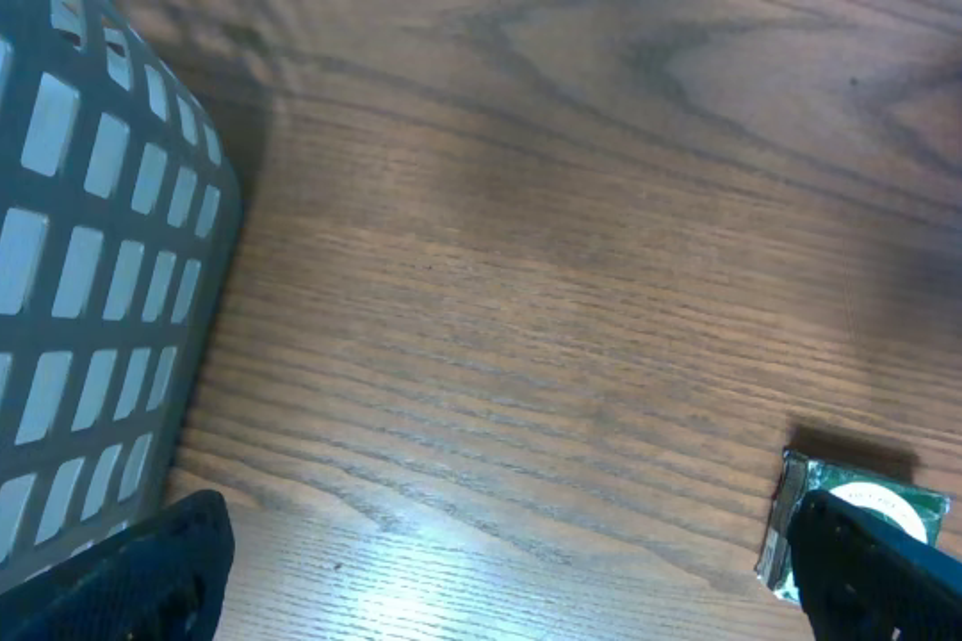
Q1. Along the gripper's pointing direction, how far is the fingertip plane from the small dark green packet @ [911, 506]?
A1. 0.116m.

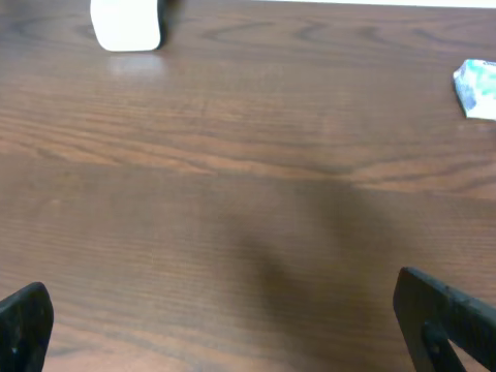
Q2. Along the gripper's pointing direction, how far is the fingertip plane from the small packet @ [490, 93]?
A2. 0.302m.

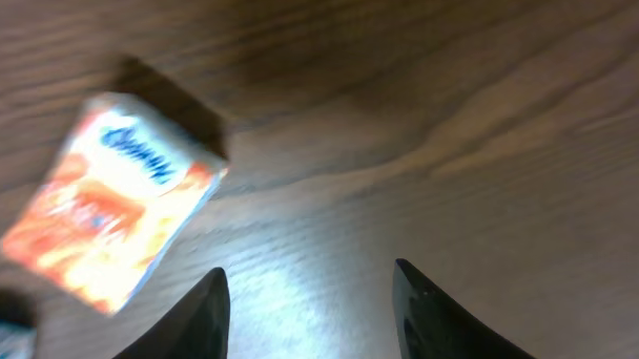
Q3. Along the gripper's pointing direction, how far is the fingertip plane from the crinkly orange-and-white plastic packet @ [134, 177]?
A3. 0.042m.

